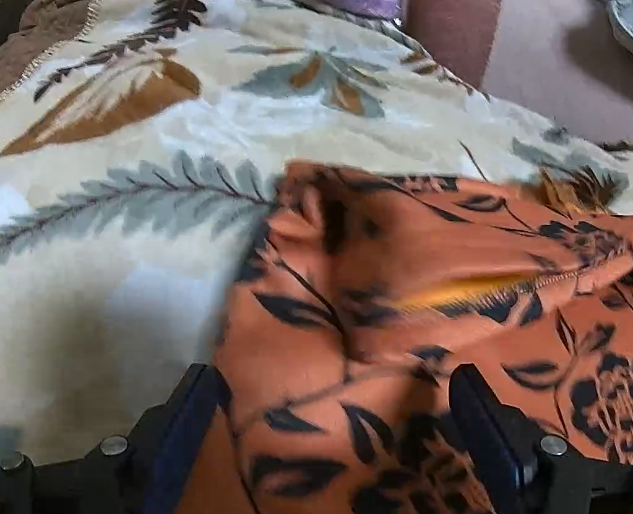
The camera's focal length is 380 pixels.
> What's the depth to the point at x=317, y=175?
18.3 centimetres.
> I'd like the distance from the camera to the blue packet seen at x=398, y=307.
Not in frame.
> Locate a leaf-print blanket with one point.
x=97, y=240
